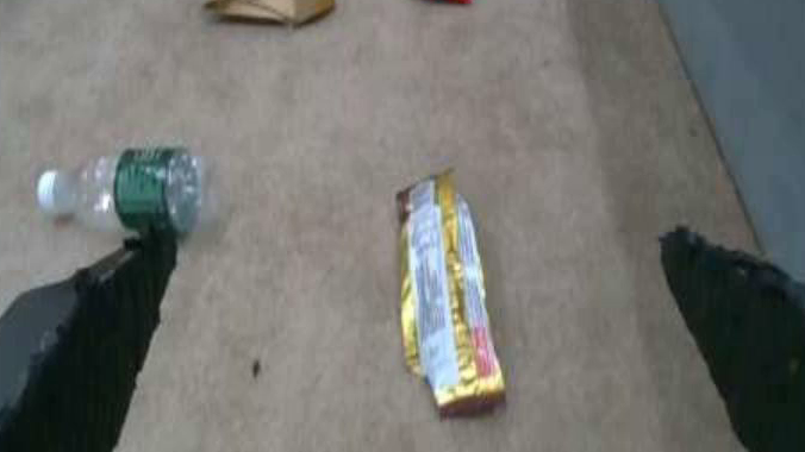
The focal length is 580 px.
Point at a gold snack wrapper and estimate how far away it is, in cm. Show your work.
Pixel: (445, 332)
Opposite edges: (401, 303), (483, 287)
Span in the image = sqrt((483 - 401)**2 + (303 - 287)**2) = 84 px
Real span ~ 6.9 cm
Distance from the camera = focal length * real span / span in the image = 580 * 6.9 / 84 = 47.6 cm
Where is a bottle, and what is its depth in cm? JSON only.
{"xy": [136, 189], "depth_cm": 52.4}
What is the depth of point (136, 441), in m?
0.433
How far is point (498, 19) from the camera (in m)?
0.790
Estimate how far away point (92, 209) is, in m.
0.558
